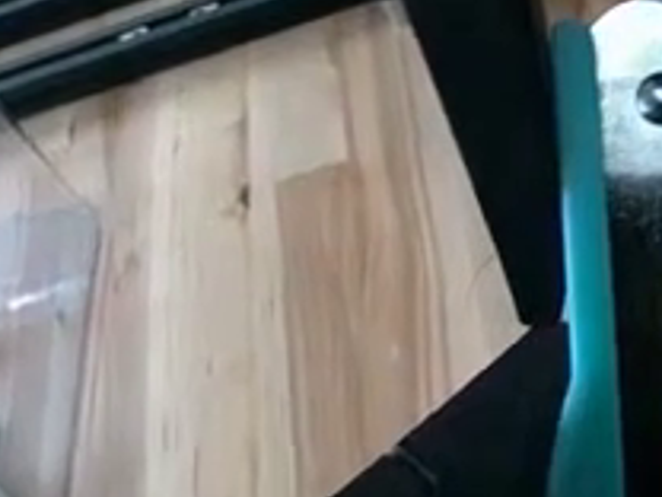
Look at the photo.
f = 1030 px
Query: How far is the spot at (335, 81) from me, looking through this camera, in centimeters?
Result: 48.0 centimeters
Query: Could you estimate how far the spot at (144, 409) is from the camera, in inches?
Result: 16.9 inches
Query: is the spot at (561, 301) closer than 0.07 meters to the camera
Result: no
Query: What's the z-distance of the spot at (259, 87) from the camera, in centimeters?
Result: 49.9 centimeters
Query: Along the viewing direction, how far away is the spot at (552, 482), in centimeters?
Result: 8.0 centimeters
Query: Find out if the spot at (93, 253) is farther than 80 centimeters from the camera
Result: no
